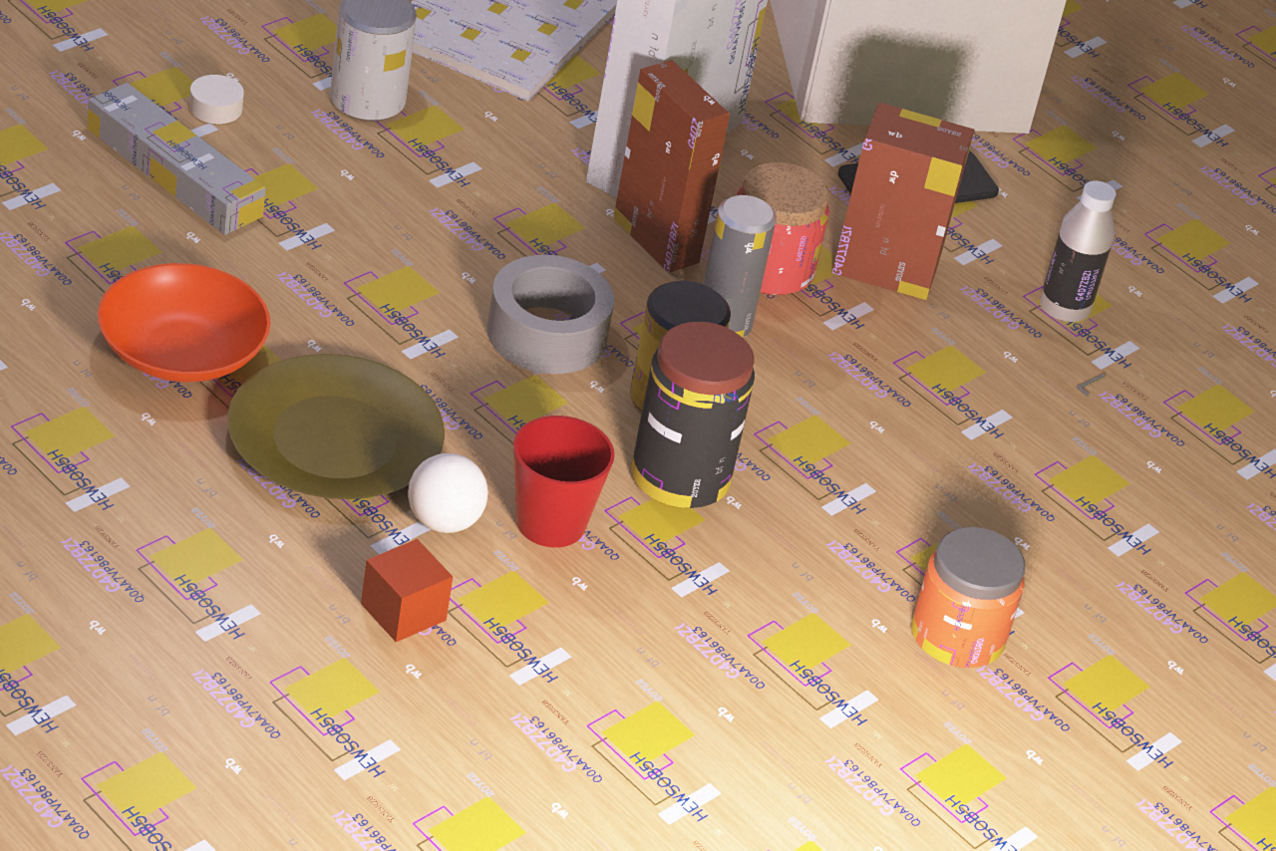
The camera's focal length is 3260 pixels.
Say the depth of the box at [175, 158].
3.0 m.

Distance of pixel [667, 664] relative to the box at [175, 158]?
0.7 m.

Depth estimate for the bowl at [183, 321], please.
2.9 m.

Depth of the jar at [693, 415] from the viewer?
2.7 m.

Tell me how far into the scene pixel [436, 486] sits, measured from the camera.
2.7 m.

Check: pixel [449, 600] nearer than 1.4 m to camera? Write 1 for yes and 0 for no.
0

